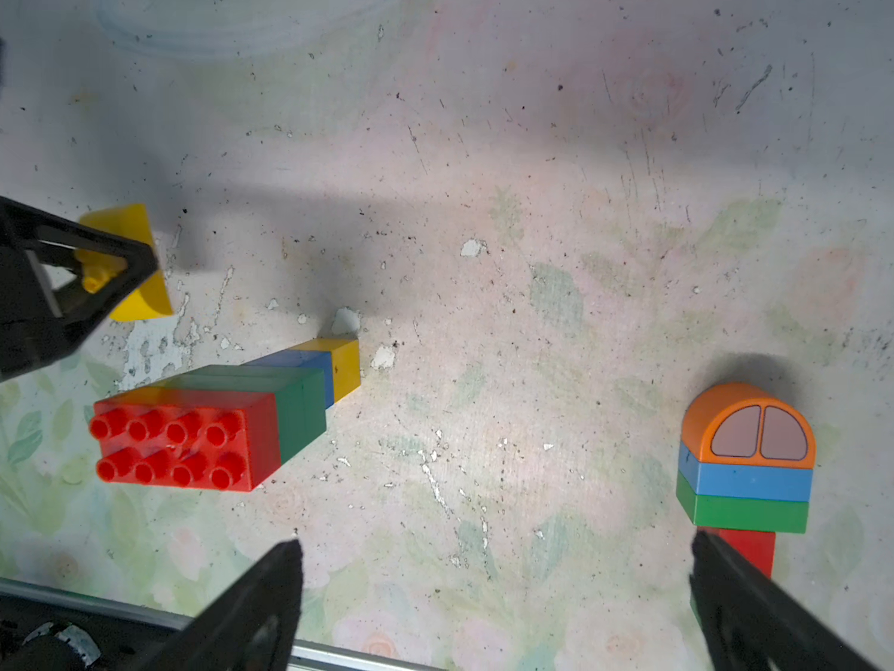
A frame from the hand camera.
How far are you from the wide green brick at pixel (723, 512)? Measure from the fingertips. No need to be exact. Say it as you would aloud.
Twenty-one centimetres
